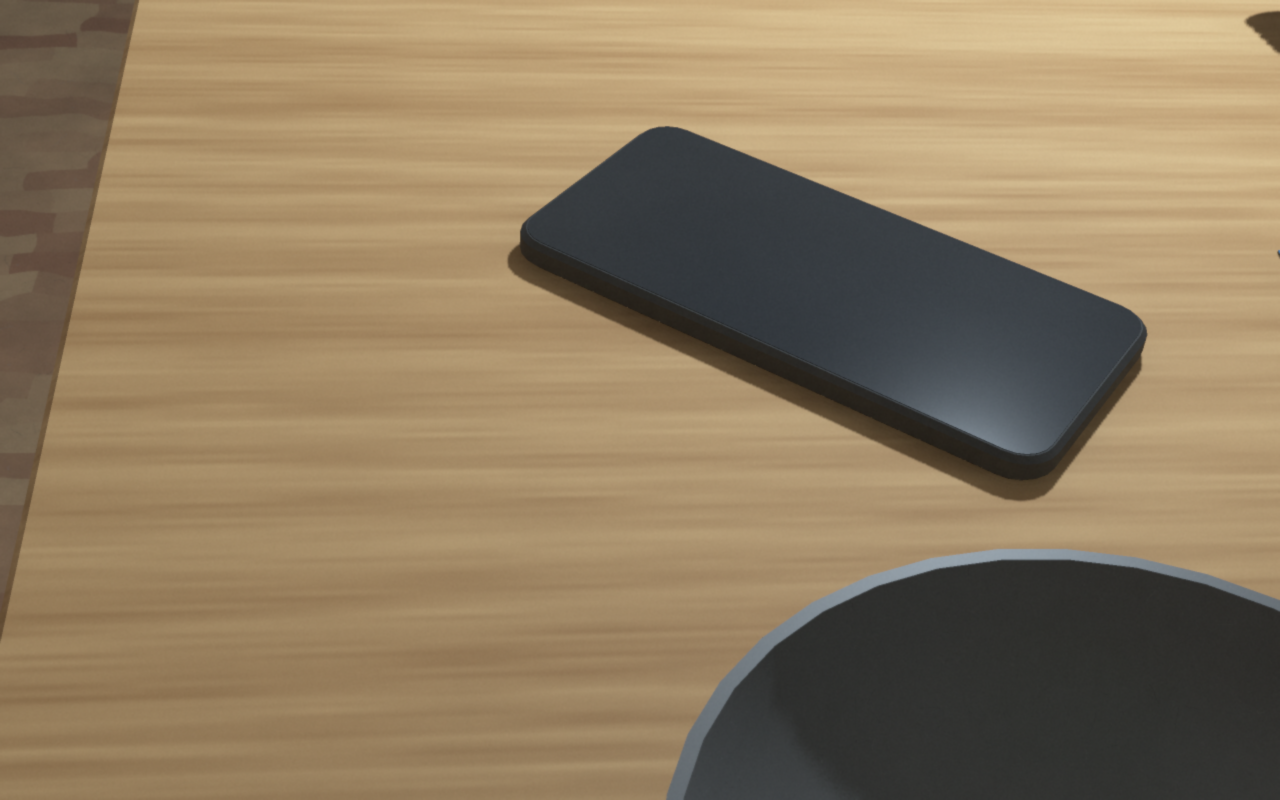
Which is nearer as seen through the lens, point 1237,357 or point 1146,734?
point 1146,734

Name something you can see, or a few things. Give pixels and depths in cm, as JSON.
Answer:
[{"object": "phone", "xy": [842, 298], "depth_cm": 50.4}]

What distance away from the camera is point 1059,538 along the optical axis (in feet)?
1.48

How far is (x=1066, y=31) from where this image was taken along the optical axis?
2.109 feet

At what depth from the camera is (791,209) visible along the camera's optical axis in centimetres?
53.5

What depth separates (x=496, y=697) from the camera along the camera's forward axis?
40.2 cm

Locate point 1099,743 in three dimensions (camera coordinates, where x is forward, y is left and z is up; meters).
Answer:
(0.385, -0.093, -0.069)

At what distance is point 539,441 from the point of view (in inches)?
18.31

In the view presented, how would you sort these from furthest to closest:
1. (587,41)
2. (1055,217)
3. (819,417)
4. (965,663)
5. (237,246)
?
(587,41), (1055,217), (237,246), (819,417), (965,663)

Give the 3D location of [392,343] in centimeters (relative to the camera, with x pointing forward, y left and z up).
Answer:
(49.1, 6.4, 1.5)

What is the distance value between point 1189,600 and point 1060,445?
88 millimetres

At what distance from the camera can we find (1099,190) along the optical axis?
1.864ft

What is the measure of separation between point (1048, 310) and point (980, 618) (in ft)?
0.47

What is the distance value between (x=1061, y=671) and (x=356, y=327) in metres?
0.21

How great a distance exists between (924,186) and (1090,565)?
0.20 meters

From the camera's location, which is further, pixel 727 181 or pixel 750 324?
pixel 727 181

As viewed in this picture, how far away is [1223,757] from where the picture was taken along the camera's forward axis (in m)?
0.38

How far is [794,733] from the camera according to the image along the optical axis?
36.5 centimetres
